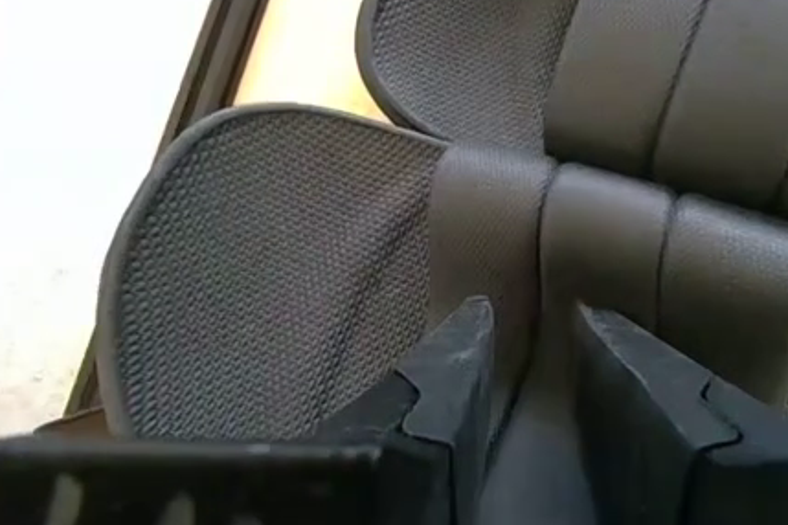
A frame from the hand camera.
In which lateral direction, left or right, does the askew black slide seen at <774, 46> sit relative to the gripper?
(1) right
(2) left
(1) right
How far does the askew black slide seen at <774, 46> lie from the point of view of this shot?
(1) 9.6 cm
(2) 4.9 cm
(1) 9.6 cm
